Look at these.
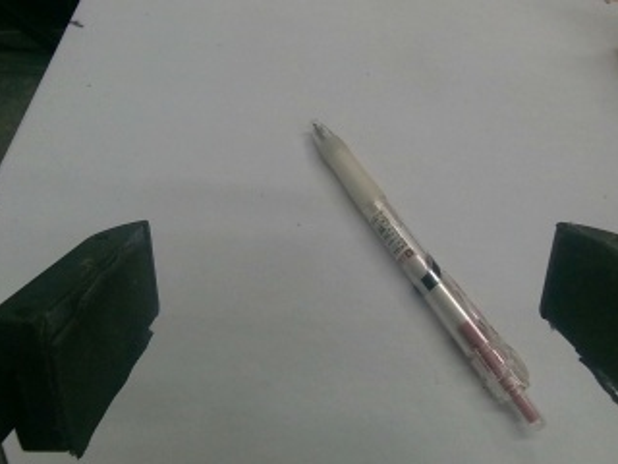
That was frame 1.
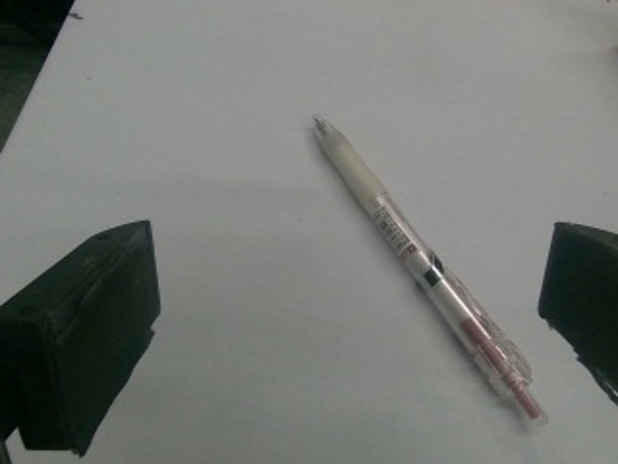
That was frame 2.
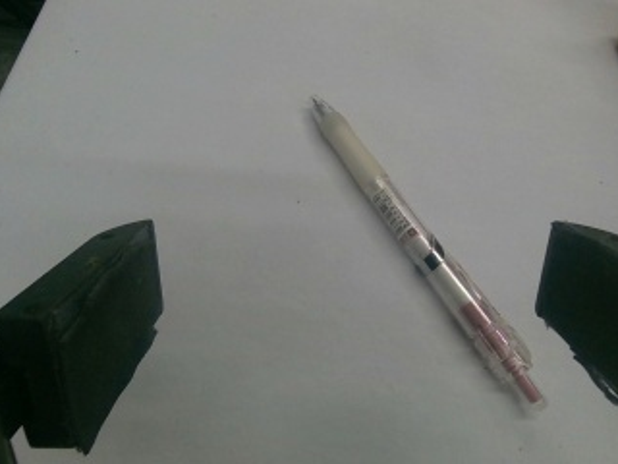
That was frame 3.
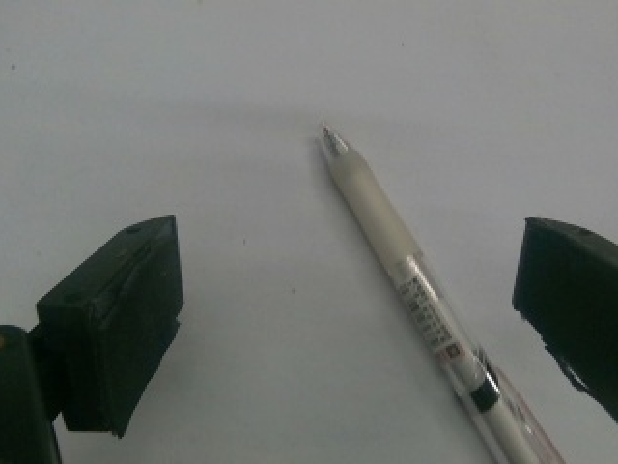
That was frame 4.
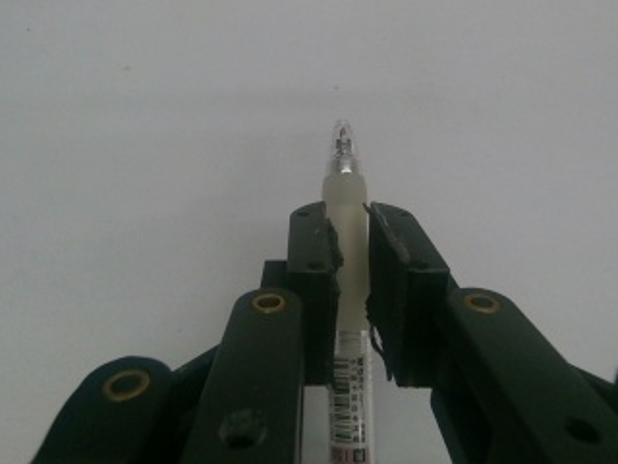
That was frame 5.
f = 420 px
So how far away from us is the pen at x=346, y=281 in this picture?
93 millimeters
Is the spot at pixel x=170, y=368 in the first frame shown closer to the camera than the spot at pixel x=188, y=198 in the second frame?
Yes
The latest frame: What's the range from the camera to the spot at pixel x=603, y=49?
199 millimeters
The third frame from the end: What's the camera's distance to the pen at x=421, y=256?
158 millimeters
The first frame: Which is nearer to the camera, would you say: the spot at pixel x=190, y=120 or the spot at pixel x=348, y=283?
The spot at pixel x=348, y=283
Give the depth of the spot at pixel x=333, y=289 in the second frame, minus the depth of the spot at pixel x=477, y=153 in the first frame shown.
-65 millimeters
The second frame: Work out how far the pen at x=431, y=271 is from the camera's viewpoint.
159 millimeters
